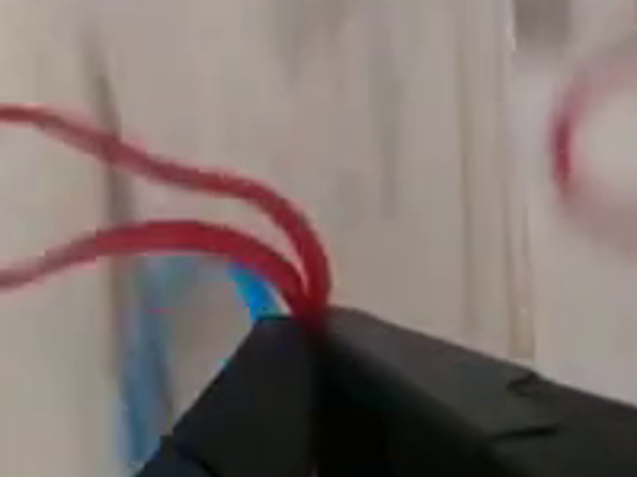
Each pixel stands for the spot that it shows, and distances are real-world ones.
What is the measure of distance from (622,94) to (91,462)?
0.357 ft

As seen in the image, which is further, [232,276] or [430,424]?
[232,276]

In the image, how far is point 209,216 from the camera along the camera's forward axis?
0.176 metres

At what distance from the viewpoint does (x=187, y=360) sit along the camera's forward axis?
0.178m

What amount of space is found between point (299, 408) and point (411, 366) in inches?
0.50

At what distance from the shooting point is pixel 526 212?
17.7cm

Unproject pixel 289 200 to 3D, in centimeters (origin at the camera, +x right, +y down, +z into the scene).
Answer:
(-0.5, -0.7, 17.6)

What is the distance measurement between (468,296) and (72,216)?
0.225 feet

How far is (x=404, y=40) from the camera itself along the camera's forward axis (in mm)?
174

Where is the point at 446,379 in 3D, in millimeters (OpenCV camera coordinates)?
(10, 11, 87)

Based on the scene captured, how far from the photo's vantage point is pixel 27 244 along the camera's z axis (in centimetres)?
17.6

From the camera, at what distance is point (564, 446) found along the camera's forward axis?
0.227ft

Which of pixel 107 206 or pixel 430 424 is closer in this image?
pixel 430 424

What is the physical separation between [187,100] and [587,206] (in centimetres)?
6.9

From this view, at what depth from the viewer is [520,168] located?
17.6 centimetres

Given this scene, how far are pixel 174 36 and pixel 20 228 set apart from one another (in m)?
0.043

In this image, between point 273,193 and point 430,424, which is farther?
point 273,193

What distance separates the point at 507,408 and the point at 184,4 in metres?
0.113

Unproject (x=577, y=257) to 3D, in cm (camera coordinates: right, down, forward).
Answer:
(4.2, 0.3, 17.7)

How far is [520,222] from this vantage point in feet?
0.580

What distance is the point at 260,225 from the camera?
176 millimetres
